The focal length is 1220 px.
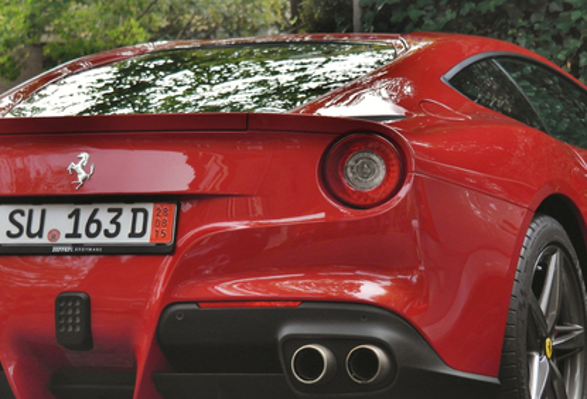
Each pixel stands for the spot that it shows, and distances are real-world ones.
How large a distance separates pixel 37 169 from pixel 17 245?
0.22 metres

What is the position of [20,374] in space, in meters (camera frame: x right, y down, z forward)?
(-0.76, 0.49, 3.42)

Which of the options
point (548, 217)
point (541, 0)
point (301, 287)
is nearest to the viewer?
point (301, 287)

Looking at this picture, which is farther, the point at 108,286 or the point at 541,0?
the point at 541,0

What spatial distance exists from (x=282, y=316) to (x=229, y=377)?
0.24 metres

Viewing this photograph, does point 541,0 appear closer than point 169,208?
No

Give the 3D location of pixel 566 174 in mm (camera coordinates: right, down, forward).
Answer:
(894, -81, 3975)

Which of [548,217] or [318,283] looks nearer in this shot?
[318,283]

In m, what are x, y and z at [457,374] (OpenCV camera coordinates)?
(0.44, 0.47, 3.29)

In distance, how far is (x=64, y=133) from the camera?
11.3 feet

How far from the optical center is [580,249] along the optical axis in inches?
163

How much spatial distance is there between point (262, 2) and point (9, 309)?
3002 centimetres

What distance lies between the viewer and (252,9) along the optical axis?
32.6 metres

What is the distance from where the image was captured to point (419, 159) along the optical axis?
3251 mm

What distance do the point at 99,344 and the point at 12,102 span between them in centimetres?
126

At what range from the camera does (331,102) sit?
3525 millimetres

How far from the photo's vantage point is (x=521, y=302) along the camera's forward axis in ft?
11.6

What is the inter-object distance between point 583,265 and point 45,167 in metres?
1.87

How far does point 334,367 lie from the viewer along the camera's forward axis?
10.5 ft

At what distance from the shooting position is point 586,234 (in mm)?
4096

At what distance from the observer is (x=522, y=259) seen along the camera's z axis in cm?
359

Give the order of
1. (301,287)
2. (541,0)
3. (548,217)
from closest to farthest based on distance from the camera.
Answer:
(301,287) < (548,217) < (541,0)

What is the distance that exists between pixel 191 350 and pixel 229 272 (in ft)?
0.76
